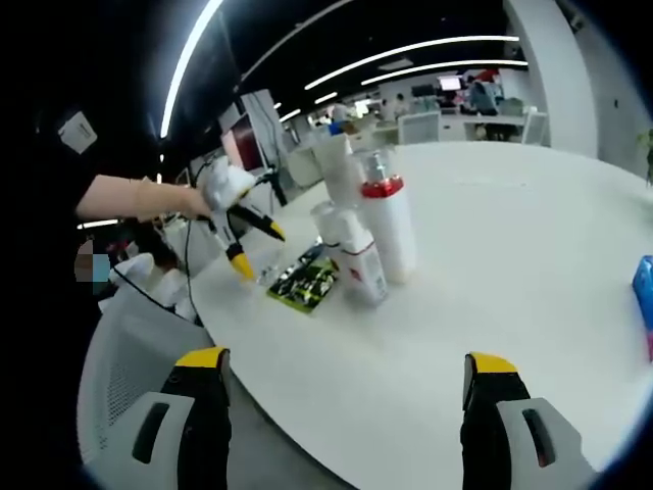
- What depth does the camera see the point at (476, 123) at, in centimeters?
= 162.7
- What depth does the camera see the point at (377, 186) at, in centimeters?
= 20.3
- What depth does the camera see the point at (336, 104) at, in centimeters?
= 423.2
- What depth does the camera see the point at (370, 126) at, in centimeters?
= 259.5
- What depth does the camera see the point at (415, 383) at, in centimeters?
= 15.6
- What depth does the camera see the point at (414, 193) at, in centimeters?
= 47.1
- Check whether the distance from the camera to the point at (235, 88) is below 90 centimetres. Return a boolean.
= true
